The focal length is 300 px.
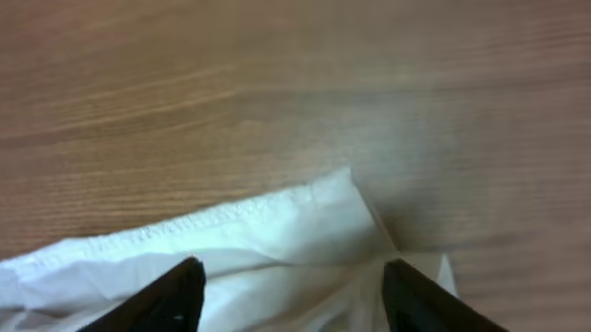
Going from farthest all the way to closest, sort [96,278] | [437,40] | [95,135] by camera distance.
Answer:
[95,135] > [96,278] > [437,40]

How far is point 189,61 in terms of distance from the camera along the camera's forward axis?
22.1cm

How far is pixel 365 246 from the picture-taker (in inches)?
6.80

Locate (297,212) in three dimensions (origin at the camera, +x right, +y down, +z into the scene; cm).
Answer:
(0.3, 2.9, 18.3)

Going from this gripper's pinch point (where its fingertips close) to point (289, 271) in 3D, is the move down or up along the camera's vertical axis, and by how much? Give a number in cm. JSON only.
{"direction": "down", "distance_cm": 3.0}

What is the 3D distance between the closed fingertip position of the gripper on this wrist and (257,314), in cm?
10.5

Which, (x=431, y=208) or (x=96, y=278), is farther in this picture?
(x=96, y=278)

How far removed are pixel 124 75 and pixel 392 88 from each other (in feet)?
0.663

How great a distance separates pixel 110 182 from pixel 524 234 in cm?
27.1

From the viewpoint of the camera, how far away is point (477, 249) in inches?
6.42

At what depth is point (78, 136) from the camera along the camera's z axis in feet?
0.778

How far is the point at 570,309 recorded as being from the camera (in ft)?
0.494

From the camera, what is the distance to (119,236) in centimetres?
21.5

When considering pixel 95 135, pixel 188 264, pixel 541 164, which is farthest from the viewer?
pixel 95 135

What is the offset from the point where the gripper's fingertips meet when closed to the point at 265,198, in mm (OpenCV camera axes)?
(-17, -13, 100)

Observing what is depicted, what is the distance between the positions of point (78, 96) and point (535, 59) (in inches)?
12.65

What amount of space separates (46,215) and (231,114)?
0.564 feet

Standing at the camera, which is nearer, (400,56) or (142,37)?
(400,56)

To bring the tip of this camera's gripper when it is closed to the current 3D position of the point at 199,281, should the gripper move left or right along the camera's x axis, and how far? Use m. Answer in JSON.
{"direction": "left", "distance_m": 0.029}

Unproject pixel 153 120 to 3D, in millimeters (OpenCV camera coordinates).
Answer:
(-104, -33, 222)

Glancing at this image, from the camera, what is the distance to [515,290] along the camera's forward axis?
0.514ft

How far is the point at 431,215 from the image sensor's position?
171 millimetres

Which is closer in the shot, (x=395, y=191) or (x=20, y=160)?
(x=395, y=191)

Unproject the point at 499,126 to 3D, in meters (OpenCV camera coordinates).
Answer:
(0.117, -0.021, 0.168)

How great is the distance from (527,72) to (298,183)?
0.479ft

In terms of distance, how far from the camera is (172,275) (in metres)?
0.078

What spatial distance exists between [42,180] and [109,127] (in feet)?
0.240
